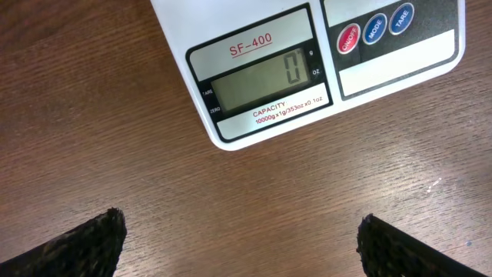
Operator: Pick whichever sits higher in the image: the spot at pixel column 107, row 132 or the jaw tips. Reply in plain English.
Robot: In the image, the spot at pixel column 107, row 132 appears higher than the jaw tips.
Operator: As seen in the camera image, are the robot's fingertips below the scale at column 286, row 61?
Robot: Yes.
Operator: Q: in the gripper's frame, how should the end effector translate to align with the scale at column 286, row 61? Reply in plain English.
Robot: 22 millimetres right and 50 millimetres up in the end effector's frame.
